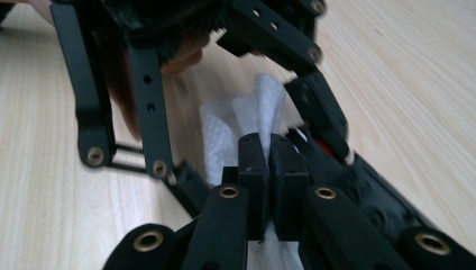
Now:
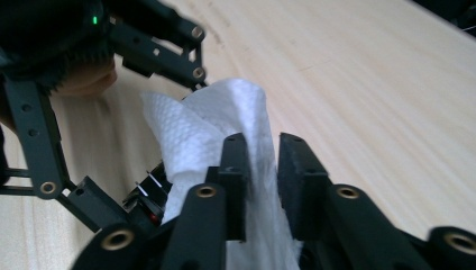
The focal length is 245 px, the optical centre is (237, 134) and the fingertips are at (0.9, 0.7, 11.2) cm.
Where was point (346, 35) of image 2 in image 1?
[439, 27]
